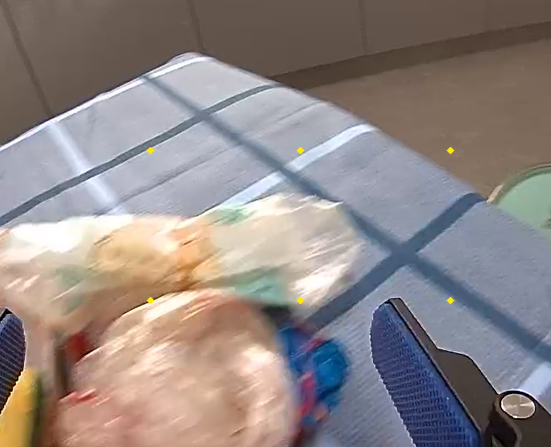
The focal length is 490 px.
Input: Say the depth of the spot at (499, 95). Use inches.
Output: 47.3
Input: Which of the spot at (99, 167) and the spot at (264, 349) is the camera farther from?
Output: spot at (99, 167)
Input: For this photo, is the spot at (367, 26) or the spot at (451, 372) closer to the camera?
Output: spot at (451, 372)
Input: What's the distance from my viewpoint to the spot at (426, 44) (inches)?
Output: 50.7
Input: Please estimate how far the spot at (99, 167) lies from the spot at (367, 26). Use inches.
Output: 40.9
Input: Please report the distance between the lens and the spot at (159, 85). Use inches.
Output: 17.6
